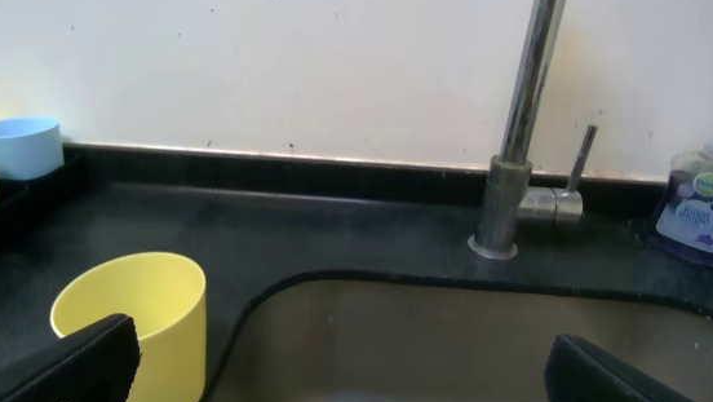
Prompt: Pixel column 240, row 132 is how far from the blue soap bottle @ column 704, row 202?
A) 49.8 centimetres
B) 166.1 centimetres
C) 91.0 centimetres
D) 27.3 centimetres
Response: A)

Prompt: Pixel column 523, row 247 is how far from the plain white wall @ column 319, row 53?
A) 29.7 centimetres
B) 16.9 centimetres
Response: A)

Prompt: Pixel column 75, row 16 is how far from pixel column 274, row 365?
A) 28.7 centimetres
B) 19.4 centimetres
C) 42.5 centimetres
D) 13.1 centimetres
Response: C)

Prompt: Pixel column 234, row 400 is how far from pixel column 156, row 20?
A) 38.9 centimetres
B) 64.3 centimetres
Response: A)

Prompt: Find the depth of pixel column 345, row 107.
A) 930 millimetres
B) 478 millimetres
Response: B)

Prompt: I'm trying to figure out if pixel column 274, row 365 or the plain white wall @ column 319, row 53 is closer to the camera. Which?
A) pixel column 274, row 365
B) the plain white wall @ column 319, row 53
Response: A)

